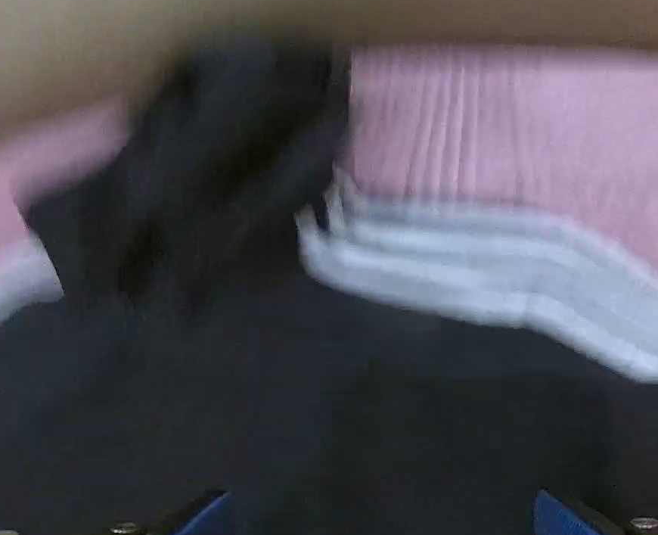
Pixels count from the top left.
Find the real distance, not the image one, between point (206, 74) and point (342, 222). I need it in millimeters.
around 193 mm
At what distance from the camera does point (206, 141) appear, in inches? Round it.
around 13 in
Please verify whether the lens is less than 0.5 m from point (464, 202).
yes
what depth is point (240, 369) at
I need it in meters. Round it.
around 0.23 m
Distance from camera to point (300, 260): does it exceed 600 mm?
no
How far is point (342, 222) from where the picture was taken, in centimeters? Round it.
around 29 cm
